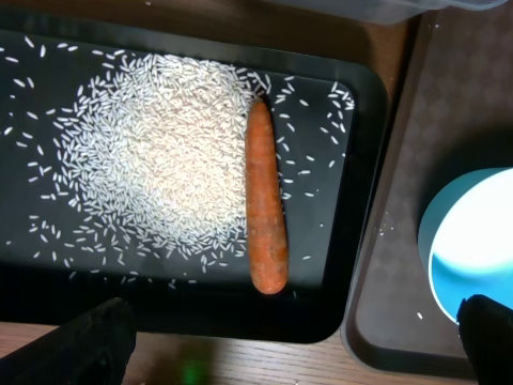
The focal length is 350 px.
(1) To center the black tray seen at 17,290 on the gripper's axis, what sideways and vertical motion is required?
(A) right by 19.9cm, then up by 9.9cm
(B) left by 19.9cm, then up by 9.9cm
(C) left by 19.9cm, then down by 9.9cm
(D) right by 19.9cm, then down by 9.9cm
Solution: (C) left by 19.9cm, then down by 9.9cm
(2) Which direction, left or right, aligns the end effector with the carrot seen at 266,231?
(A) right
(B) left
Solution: (B) left
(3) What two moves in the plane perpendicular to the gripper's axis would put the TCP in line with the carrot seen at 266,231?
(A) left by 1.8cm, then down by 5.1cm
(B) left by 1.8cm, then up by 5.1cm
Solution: (A) left by 1.8cm, then down by 5.1cm
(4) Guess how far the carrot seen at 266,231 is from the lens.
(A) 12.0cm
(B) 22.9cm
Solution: (B) 22.9cm
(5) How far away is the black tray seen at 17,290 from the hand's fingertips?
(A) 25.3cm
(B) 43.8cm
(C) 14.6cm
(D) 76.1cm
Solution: (A) 25.3cm
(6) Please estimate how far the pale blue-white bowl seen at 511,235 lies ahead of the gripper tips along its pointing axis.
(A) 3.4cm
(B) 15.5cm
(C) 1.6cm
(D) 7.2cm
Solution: (B) 15.5cm
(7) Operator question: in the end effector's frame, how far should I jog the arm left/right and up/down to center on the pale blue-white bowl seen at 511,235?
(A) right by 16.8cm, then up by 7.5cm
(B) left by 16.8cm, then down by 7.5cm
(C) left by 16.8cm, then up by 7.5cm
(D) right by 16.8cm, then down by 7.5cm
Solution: (D) right by 16.8cm, then down by 7.5cm
